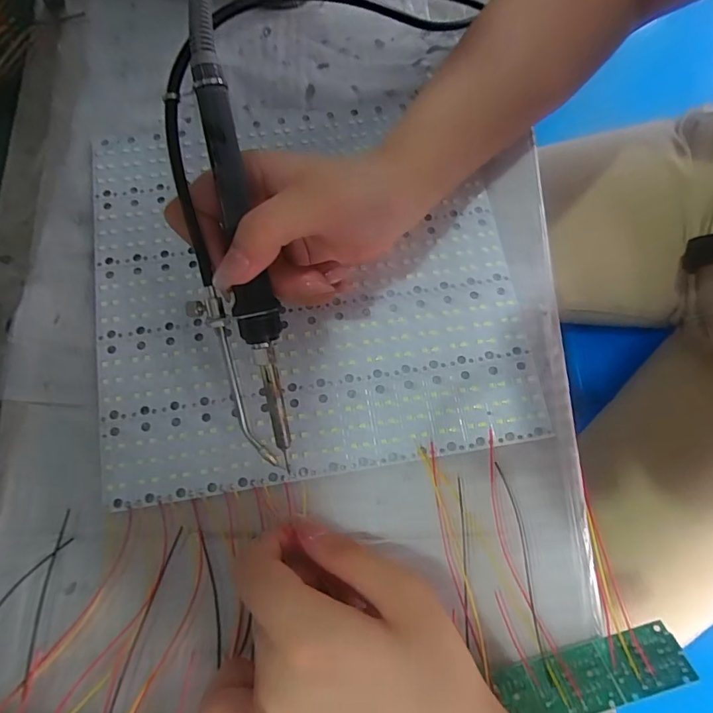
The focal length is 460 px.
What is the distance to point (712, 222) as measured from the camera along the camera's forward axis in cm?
41.7

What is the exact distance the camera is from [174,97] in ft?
0.63

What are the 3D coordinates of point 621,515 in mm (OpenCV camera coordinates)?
(222, 133, 386)

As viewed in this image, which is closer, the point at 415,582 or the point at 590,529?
the point at 415,582

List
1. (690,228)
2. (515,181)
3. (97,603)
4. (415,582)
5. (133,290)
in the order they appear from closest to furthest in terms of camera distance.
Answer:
(415,582) < (97,603) < (133,290) < (515,181) < (690,228)

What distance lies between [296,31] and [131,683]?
0.40 m

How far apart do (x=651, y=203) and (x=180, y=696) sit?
0.51 meters

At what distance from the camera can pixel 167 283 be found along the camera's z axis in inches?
10.58

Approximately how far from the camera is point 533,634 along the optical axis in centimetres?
22.3

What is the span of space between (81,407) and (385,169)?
205 millimetres

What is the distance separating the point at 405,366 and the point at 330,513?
89mm

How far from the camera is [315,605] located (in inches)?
7.05

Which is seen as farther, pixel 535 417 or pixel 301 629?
pixel 535 417

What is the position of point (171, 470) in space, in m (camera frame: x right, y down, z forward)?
(-0.097, 0.060, 0.243)

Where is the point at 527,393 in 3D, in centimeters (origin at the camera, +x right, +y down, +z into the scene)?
(9.6, 2.1, 25.8)

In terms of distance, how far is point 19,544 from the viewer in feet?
0.76

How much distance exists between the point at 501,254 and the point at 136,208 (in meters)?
0.22

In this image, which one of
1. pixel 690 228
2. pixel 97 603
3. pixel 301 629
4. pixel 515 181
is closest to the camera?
pixel 301 629

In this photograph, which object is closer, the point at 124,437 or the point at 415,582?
the point at 415,582

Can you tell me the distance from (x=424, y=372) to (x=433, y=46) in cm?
23.1

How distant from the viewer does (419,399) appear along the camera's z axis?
0.844ft

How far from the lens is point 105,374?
0.25 metres

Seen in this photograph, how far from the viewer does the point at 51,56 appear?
1.013 feet
